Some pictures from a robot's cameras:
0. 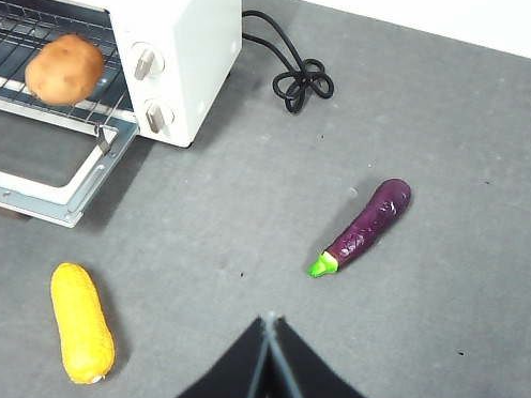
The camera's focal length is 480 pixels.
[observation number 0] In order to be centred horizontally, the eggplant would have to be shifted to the left.
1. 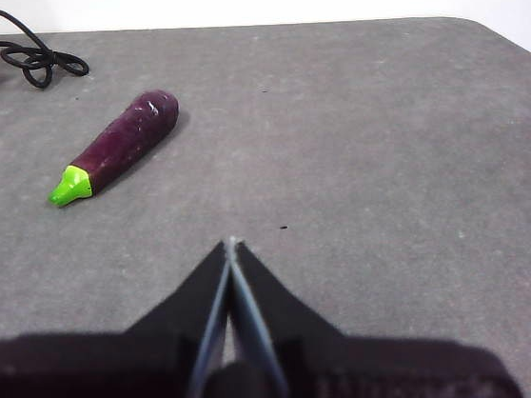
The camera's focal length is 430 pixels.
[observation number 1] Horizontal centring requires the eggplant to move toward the right.
